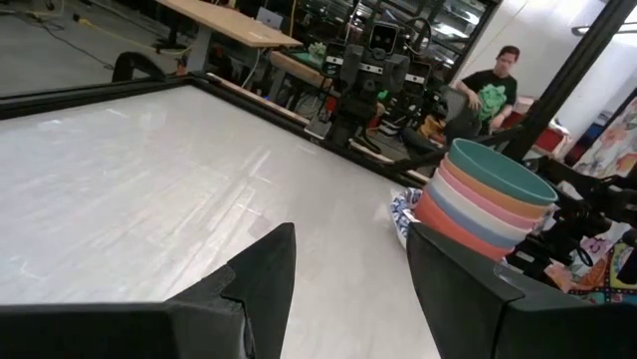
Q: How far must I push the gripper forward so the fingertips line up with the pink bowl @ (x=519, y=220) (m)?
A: 0.284 m
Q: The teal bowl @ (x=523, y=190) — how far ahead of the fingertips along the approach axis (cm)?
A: 28.5 cm
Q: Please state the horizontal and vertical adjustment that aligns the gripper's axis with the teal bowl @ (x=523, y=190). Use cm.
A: 24.7 cm right, then 9.6 cm down
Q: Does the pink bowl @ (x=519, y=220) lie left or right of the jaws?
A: Right
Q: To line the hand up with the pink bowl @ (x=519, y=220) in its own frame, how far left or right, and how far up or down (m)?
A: 0.250 m right, then 0.138 m down
